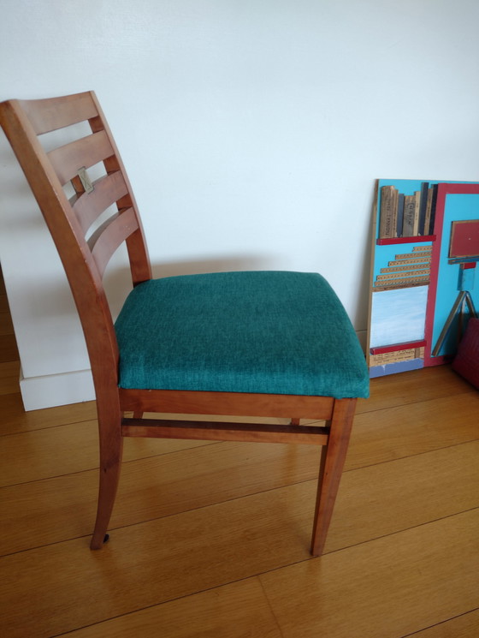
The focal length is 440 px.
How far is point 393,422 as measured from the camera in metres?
1.29

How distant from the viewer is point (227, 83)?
1130 mm

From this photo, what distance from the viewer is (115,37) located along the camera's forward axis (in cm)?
103

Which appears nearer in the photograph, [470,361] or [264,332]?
[264,332]

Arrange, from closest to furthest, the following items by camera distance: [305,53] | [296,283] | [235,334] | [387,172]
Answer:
[235,334] < [296,283] < [305,53] < [387,172]

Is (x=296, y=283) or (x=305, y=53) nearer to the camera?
(x=296, y=283)

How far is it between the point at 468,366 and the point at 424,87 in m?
0.87

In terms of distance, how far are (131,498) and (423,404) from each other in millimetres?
899

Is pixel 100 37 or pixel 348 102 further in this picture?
pixel 348 102

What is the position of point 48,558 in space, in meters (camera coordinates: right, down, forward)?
(-0.38, 0.48, 0.89)

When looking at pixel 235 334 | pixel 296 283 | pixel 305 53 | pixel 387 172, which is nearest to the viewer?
pixel 235 334

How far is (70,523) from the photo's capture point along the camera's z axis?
967 mm

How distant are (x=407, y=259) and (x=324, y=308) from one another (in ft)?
2.31

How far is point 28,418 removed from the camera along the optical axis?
129 cm

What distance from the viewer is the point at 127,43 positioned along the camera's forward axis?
1039 mm

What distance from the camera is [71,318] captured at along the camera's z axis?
4.15 ft

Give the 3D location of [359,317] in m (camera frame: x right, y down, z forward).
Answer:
(0.42, -0.01, 1.55)

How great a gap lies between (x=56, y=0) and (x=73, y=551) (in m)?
1.17

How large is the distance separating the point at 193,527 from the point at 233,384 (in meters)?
0.43

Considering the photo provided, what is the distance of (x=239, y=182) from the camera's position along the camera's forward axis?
124 centimetres

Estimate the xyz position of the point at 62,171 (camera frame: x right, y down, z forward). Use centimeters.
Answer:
(-27, -23, 68)

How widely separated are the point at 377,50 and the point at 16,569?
1506 mm

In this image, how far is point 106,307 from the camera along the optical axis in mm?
704
